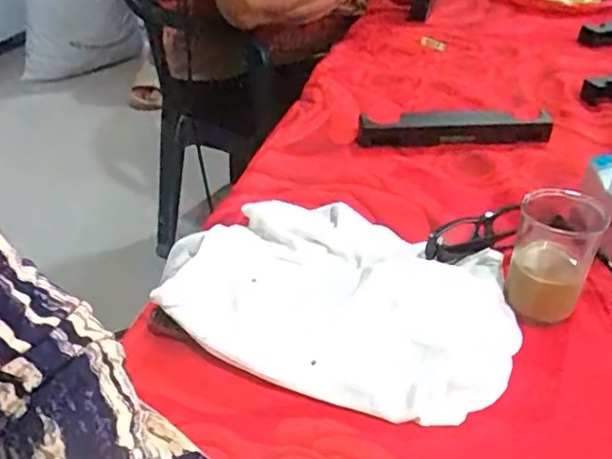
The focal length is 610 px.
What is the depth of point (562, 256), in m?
0.385
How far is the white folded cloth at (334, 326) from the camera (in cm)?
42.1
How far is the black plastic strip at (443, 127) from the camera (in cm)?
63.5
